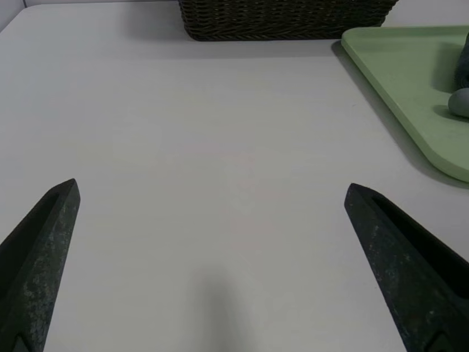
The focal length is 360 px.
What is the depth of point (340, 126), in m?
0.300
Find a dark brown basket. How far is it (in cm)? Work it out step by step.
Location: (219, 20)
Edges: (183, 20), (384, 20)
Span in the image = 384 - 183 = 201 px
True span ≈ 23.4 cm
Distance = focal length × true span / span in the image = 360 × 23.4 / 201 = 41.9 cm
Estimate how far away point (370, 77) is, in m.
0.339
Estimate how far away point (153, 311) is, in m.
0.186
